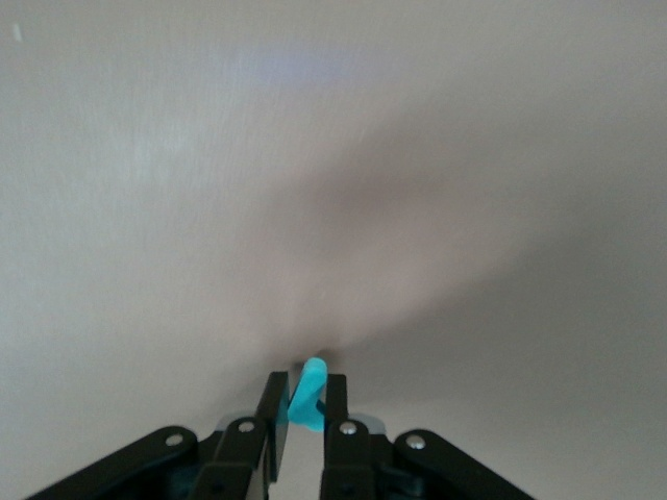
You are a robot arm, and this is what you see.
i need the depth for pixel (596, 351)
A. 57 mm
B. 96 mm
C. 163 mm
C
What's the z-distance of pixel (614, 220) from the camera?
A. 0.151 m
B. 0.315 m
A
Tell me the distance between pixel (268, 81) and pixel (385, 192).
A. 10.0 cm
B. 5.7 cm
B
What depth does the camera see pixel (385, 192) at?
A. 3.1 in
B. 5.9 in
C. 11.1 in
B
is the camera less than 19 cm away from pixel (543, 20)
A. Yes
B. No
A
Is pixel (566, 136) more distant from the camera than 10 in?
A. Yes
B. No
B
